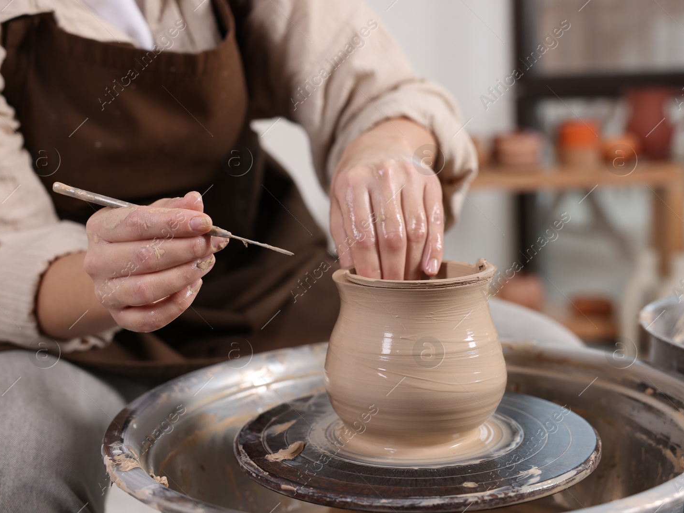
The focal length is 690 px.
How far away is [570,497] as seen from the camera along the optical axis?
862mm

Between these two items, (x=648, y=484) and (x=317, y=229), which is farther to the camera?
(x=317, y=229)

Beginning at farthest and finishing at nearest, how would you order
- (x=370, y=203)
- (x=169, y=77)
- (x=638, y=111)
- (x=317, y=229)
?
(x=638, y=111) > (x=317, y=229) > (x=169, y=77) > (x=370, y=203)

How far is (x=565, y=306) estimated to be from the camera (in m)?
2.82

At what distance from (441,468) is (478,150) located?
2113 mm

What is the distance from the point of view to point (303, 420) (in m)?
0.80

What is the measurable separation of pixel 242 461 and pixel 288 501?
8.2 inches

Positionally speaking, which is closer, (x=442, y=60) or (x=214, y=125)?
(x=214, y=125)

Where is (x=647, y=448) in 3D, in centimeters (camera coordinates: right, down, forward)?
(35, 22, 78)

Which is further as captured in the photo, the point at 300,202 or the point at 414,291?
the point at 300,202

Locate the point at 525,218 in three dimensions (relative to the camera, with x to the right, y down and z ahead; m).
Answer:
(0.80, -0.16, 3.02)

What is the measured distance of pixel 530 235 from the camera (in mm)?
3029

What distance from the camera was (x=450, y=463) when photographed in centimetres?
69

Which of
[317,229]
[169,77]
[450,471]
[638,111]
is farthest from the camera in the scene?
[638,111]

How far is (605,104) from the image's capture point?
9.57 ft

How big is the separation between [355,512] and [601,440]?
32cm

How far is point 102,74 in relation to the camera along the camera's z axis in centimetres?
100

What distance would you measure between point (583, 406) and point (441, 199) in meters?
0.32

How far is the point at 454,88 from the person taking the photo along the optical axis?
2.91 m

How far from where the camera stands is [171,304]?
714mm

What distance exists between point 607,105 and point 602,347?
102 centimetres

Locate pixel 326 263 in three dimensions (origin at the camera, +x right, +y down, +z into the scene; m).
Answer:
(-0.03, 0.01, 1.16)

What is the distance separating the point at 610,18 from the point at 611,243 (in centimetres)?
95
